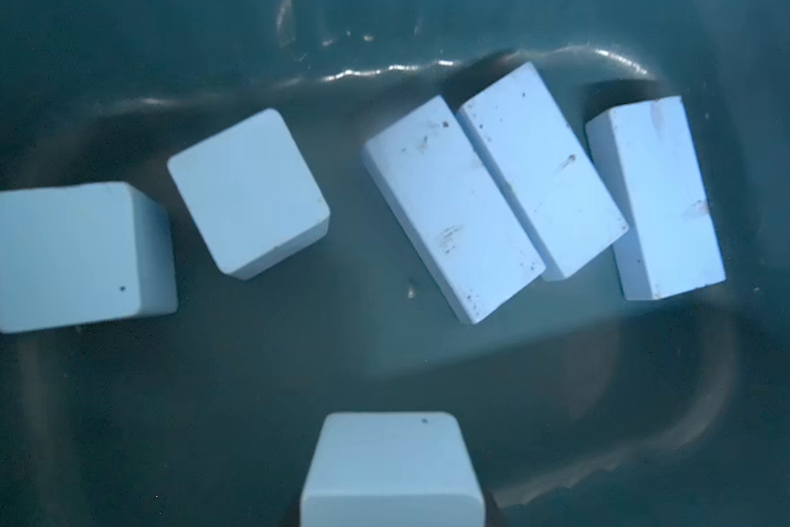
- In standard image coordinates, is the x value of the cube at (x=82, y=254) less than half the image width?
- Yes.
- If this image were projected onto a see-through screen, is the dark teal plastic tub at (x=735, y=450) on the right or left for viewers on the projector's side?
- Right.
